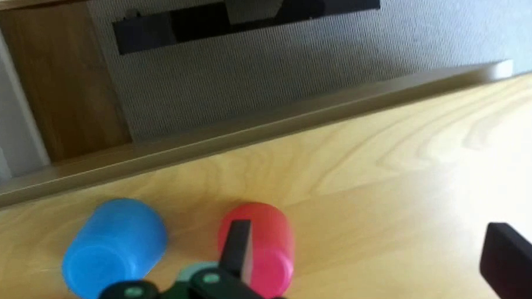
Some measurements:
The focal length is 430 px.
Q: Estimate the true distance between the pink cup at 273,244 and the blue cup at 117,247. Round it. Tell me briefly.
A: About 12 centimeters.
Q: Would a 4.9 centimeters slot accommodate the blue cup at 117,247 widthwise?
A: no
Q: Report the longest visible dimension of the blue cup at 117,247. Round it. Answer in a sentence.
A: That's around 10 centimeters.
